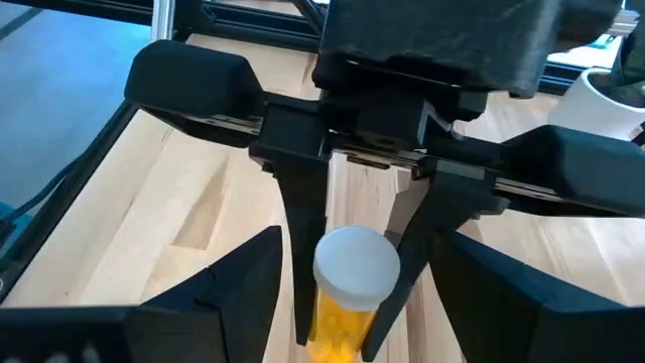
Please give the three-axis offset from the jaws to the orange medicine bottle. No need to be exact.
Left 0 centimetres / down 0 centimetres / back 1 centimetre.
